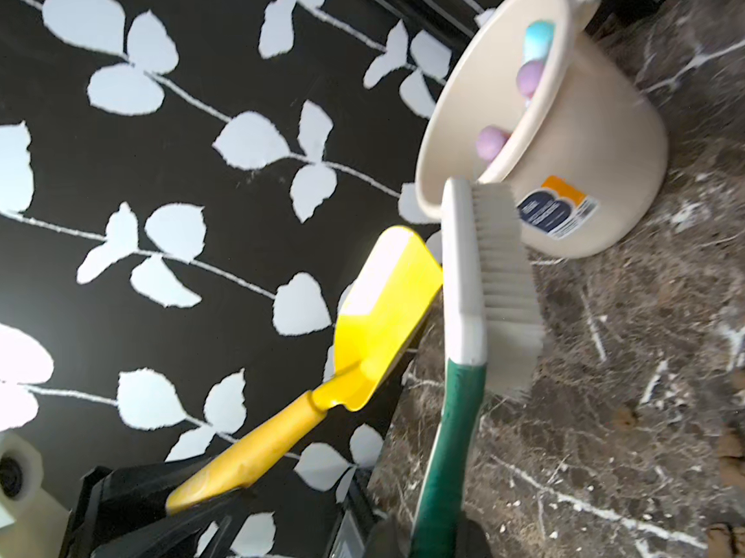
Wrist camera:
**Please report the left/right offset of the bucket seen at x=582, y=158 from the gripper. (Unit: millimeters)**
right by 128

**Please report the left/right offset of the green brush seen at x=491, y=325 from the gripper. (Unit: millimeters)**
right by 19

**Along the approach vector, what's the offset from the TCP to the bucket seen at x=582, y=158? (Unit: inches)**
12.0

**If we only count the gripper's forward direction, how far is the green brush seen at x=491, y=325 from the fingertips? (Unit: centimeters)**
4.5

